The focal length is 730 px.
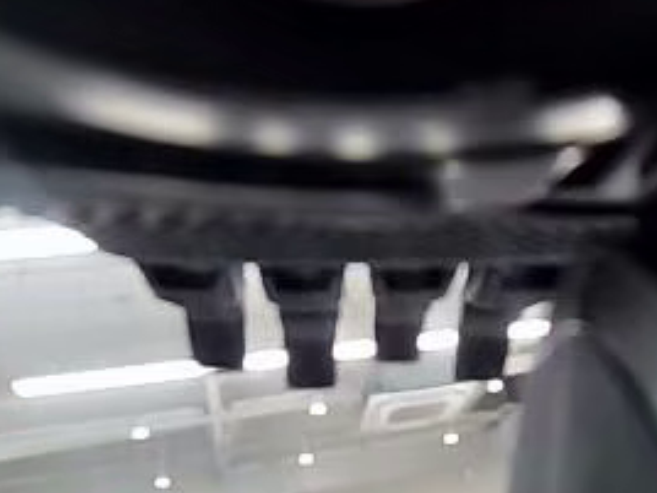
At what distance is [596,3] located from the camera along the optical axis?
0.161 ft

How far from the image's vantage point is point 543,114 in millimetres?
54

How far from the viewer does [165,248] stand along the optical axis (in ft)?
0.22

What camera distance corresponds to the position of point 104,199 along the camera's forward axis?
60mm

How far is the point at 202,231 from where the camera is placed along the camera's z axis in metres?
0.07

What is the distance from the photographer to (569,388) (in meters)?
0.06

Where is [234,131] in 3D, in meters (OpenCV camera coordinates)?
(-0.007, -0.008, 0.056)

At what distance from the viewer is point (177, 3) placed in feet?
0.16

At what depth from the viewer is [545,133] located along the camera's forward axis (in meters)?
0.06

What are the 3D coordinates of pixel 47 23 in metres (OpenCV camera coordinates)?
(-0.017, -0.013, 0.049)

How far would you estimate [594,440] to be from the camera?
5.5 centimetres

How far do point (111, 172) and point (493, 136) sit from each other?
0.03 m

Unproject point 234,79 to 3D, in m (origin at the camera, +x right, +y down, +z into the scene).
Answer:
(-0.006, -0.011, 0.053)

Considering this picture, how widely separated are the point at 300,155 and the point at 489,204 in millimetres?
16
